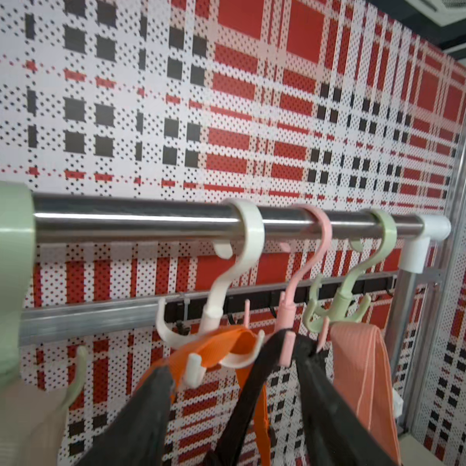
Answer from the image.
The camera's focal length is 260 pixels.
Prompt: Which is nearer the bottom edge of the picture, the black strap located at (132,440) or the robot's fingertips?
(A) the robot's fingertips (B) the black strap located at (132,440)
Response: (B)

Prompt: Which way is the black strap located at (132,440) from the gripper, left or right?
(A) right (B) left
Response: (B)

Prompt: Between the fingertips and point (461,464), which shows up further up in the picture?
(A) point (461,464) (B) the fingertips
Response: (B)

